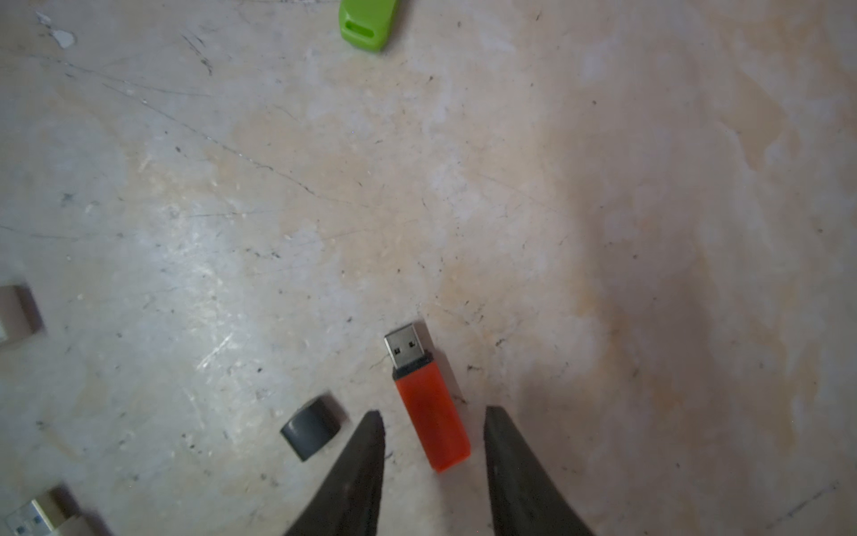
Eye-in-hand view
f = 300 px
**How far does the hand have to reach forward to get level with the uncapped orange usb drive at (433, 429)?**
1.4 centimetres

